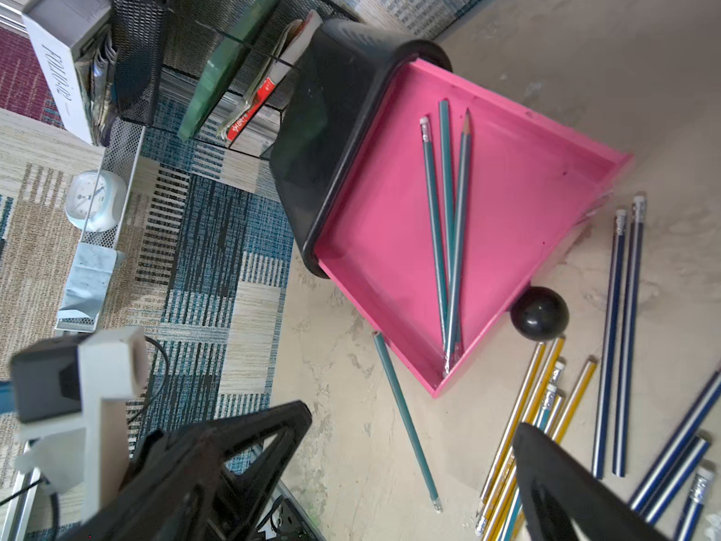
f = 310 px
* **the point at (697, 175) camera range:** 0.213 m
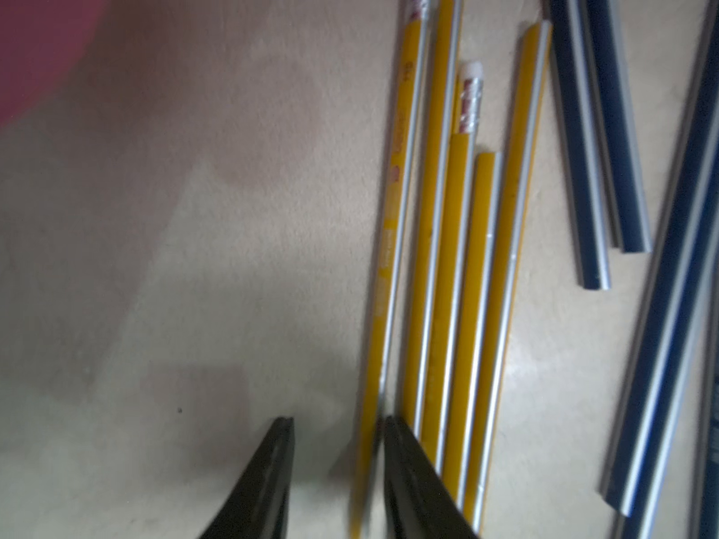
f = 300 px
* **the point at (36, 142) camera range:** 0.080 m
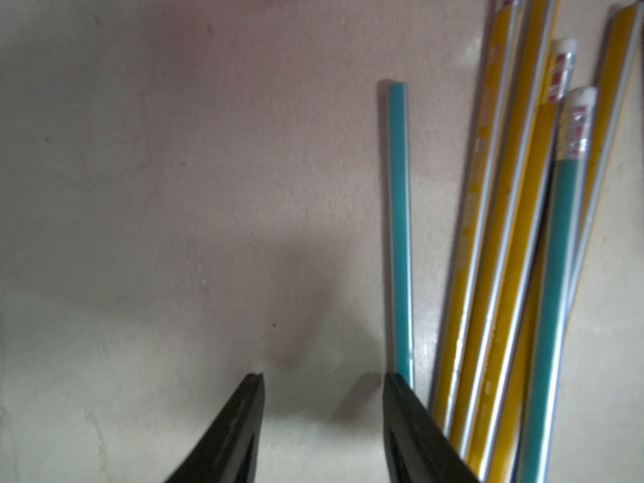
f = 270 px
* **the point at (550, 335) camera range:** 0.085 m
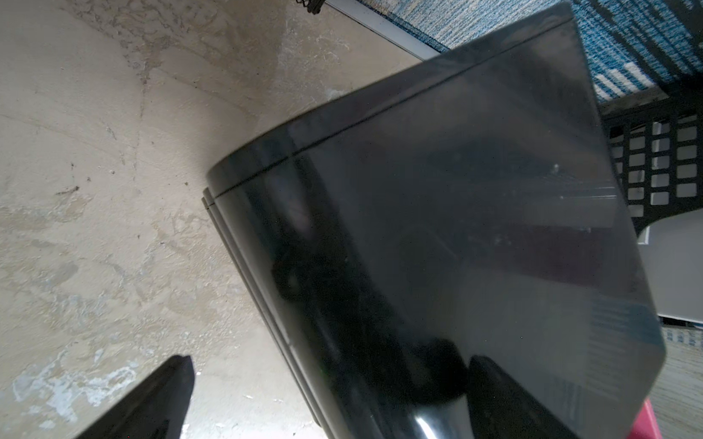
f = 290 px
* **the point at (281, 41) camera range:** 0.252 m
